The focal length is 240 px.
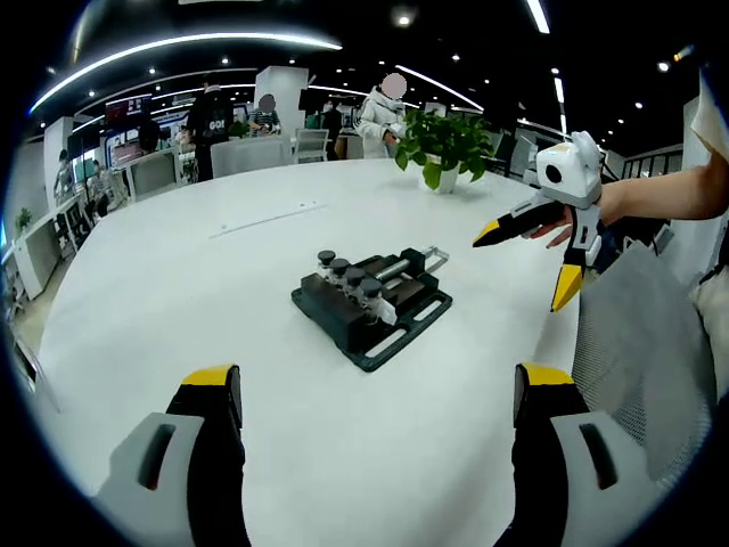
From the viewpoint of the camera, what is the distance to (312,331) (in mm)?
236

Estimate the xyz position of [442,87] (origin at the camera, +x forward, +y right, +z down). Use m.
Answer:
(4.373, 1.615, -4.167)

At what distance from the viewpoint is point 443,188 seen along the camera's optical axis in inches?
29.97

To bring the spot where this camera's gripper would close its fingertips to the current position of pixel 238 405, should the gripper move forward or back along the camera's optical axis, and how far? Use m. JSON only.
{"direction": "back", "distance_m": 0.036}

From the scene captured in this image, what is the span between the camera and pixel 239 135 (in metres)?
2.211

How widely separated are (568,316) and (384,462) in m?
0.337

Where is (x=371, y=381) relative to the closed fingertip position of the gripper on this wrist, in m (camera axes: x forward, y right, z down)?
(0.077, -0.005, 0.043)

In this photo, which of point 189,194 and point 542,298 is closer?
point 542,298

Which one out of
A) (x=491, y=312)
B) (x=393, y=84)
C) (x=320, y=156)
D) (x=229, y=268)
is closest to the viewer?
(x=491, y=312)

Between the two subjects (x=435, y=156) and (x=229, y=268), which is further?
(x=435, y=156)

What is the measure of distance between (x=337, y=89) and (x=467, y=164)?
230.46 inches

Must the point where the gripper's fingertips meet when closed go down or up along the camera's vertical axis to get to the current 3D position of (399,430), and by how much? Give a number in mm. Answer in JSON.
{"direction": "down", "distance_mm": 69}

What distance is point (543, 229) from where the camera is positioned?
0.270m

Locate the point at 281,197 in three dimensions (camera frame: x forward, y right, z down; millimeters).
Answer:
(602, -249, -180)

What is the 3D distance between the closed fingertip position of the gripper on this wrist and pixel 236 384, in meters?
0.072

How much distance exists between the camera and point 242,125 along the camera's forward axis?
219.5 cm

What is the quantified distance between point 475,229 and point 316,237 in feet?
1.184

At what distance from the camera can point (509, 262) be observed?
15.90 inches

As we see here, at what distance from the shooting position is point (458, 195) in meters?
0.800

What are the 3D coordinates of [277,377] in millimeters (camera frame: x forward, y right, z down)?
(182, -85, 99)

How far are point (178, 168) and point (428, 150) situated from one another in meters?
1.812

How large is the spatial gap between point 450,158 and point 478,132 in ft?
0.465

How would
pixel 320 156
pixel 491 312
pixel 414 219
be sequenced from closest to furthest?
pixel 491 312 < pixel 414 219 < pixel 320 156

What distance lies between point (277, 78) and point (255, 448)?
240.52 inches

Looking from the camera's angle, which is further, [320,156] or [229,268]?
[320,156]

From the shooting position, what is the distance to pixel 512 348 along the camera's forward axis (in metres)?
0.229

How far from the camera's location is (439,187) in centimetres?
75.6
